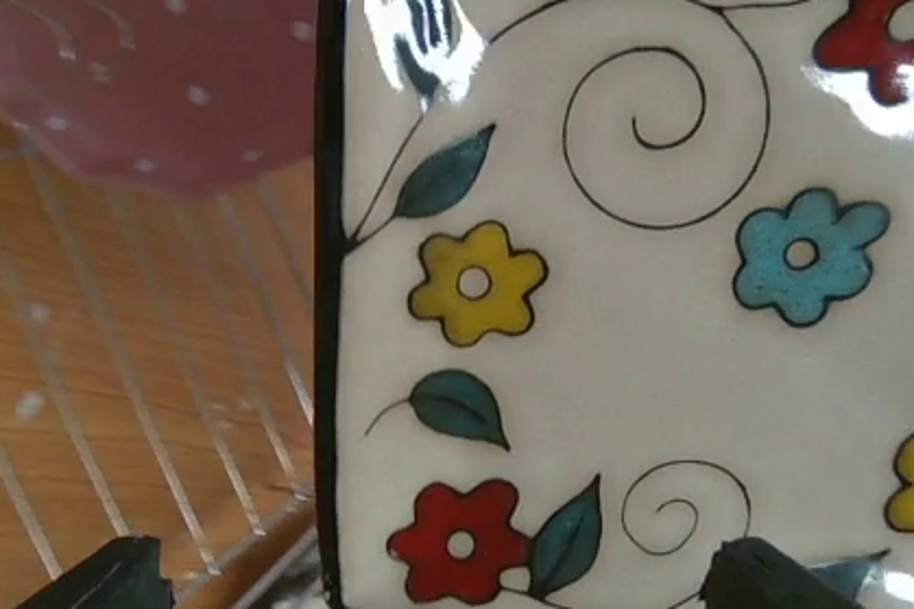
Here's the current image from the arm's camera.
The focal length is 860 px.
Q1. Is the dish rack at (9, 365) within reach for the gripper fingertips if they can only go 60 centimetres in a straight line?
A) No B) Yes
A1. B) Yes

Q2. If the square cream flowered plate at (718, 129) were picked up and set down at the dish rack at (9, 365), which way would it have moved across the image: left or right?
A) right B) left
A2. B) left

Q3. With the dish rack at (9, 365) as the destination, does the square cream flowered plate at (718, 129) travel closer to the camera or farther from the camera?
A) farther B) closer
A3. A) farther

